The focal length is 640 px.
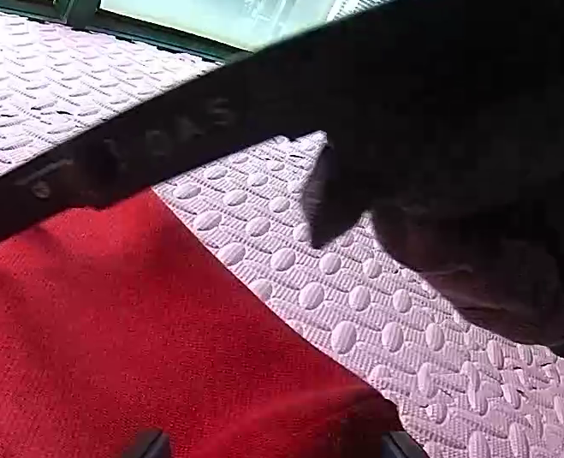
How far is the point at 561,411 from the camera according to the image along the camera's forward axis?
36.4cm

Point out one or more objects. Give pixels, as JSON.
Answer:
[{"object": "folded red knit garment", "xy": [68, 343]}]

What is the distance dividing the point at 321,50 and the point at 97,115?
382 mm

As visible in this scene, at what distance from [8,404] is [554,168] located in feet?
0.497

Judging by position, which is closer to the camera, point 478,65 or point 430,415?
point 478,65

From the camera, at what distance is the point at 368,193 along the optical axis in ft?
0.594

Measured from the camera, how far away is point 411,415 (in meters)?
0.296

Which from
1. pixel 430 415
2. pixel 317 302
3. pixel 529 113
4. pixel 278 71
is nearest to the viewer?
pixel 278 71

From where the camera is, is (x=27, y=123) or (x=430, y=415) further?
(x=27, y=123)

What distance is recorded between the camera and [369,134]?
0.535 ft

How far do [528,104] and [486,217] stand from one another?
35 mm

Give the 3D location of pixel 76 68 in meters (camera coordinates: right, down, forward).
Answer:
(-0.187, -0.151, 0.553)

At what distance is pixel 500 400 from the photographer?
34.6 cm

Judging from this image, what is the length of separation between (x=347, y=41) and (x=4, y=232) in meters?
0.112

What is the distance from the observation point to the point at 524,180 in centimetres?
16.0

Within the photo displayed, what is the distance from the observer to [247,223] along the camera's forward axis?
1.358 ft

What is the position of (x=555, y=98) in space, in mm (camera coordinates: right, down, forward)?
(70, -35, 151)

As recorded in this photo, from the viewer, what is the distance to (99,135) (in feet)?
0.453
